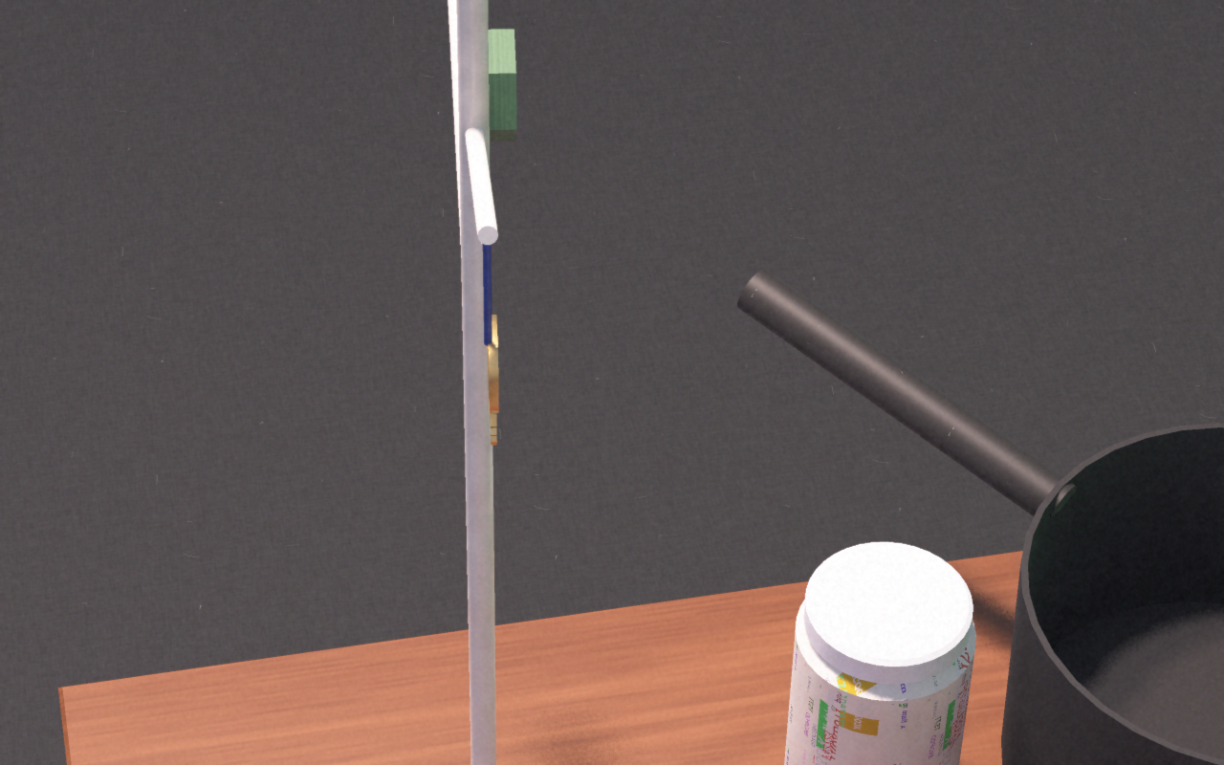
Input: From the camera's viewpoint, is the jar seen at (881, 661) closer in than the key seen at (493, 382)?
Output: Nope.
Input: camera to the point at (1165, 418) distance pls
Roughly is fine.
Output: Around 266 cm.
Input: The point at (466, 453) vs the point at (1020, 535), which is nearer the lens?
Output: The point at (466, 453).
